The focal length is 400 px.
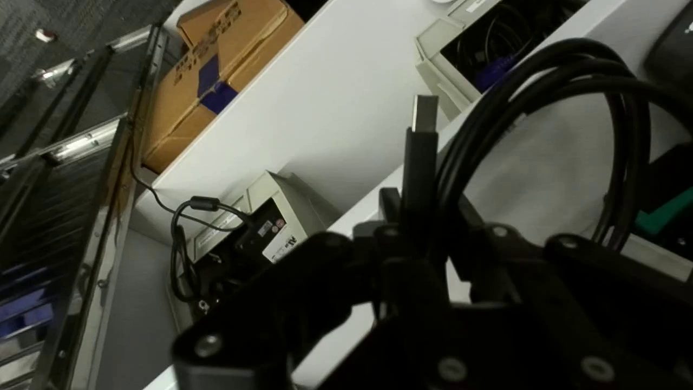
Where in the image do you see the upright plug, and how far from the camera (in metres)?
[421,156], 0.147 metres

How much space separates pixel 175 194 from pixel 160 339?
20.2 cm

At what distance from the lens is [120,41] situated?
4.134 ft

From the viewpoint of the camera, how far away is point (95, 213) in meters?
0.553

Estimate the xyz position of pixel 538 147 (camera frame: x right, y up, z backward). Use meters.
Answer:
(0.117, 0.030, -0.245)

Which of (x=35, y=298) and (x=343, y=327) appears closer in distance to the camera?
(x=343, y=327)

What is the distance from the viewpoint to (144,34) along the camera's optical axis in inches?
49.64

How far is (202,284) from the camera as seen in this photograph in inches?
20.64

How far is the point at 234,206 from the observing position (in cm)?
54.9

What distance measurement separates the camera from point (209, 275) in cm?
52.7

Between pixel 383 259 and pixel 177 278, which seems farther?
pixel 177 278

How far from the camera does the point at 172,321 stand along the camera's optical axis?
55.1cm

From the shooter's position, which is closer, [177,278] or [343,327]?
[343,327]

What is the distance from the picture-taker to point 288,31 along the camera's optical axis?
62.7cm

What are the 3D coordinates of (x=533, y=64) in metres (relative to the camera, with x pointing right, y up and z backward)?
(0.069, 0.049, -0.147)

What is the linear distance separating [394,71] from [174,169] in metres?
0.349

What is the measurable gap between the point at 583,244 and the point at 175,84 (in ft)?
2.810

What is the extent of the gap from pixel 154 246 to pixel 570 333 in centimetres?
65.0
